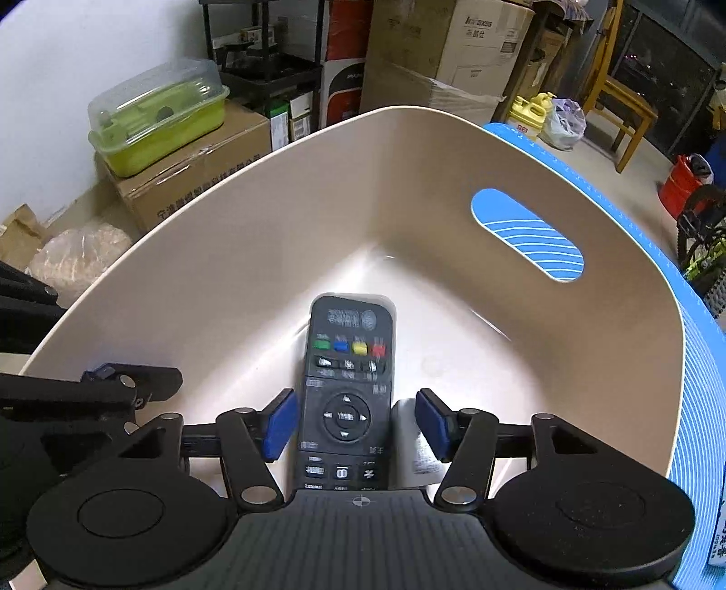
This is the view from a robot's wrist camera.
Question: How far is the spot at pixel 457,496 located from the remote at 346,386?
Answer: Estimated: 13 centimetres.

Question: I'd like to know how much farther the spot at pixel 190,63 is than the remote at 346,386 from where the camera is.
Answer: Estimated 39 centimetres.

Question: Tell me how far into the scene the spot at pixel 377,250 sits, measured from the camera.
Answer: Roughly 25 centimetres.

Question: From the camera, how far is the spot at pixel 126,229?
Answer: Around 78 centimetres.

